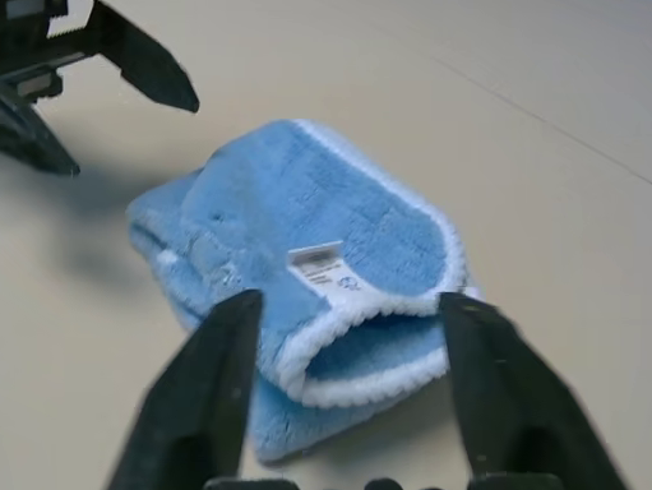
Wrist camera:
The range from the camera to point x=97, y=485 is 16.3 centimetres.
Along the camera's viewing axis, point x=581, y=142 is 43.8 centimetres out.
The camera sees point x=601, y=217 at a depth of 34.7 centimetres.
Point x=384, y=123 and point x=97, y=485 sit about 32.1 centimetres from each other.
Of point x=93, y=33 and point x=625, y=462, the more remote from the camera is point x=93, y=33.
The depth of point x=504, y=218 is 32.4 centimetres.
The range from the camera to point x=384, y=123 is 40.0 centimetres.
